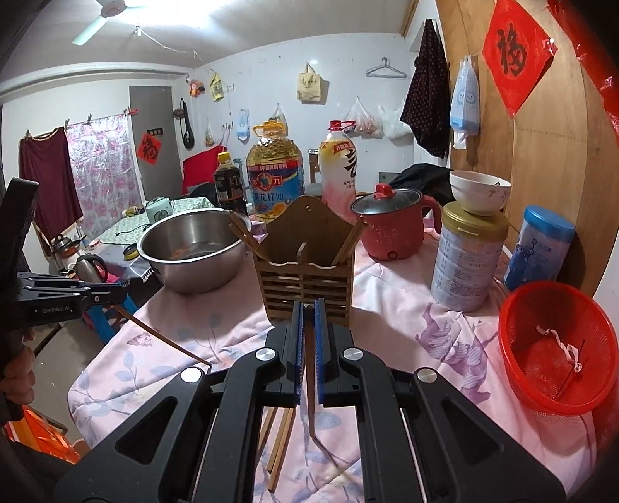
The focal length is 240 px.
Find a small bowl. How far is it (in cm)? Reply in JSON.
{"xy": [479, 191], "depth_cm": 28.3}
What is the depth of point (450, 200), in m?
0.986
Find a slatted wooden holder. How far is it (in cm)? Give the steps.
Position in the image: (307, 266)
Edge pixels: (253, 252), (353, 268)
Apparent span = √((353 − 253)² + (268 − 252)²) = 101 px
Physical span ≈ 14.4 cm
Depth = focal length × physical span / apparent span = 240 × 14.4 / 101 = 34.2 cm
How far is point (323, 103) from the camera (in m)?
2.225
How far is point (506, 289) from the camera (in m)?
0.367
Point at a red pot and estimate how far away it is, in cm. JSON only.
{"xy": [394, 228], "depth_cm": 47.0}
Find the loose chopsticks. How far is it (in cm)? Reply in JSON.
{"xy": [281, 445], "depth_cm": 20.1}
